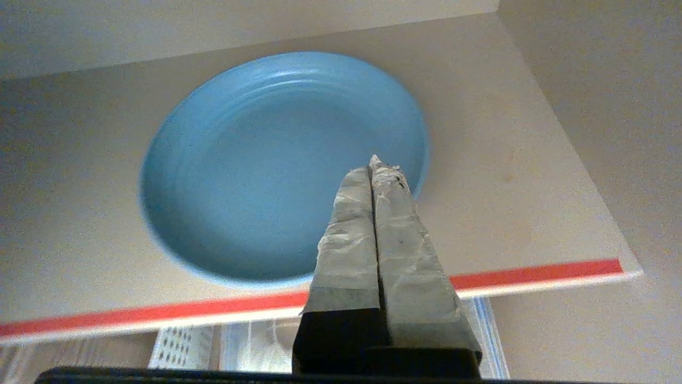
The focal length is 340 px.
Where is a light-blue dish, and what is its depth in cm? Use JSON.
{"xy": [285, 123], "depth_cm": 28.6}
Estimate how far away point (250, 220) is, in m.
0.241
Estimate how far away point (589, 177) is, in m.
0.223
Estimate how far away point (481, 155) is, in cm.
24.6
